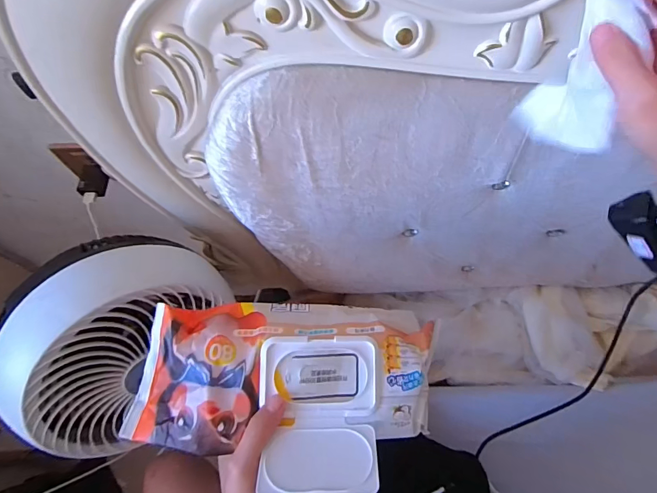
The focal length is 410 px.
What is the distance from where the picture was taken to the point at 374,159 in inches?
15.56

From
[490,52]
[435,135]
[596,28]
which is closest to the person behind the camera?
[596,28]

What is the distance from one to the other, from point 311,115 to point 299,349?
20.0 cm

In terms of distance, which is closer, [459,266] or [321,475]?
[321,475]

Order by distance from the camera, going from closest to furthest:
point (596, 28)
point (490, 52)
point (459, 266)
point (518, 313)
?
1. point (596, 28)
2. point (490, 52)
3. point (459, 266)
4. point (518, 313)

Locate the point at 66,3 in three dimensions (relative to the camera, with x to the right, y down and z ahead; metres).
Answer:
(-0.194, -0.181, 0.314)

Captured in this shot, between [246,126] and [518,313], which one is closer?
[246,126]

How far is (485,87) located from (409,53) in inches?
3.07

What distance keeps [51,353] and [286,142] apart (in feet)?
0.936

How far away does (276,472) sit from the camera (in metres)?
0.304

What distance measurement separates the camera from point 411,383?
1.125 ft

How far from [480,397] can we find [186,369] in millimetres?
491

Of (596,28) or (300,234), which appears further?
(300,234)

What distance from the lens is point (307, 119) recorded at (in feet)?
1.163

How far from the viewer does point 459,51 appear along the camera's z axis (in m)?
0.339

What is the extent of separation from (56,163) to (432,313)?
1.993ft

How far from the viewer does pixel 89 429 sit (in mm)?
449

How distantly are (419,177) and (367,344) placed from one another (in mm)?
184

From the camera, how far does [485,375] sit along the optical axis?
2.181 feet

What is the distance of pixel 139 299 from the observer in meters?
0.420

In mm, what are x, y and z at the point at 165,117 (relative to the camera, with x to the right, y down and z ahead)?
(-156, -124, 401)

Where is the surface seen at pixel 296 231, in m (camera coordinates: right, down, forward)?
(-0.038, -0.018, 0.501)

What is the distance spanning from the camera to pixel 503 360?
0.671 metres
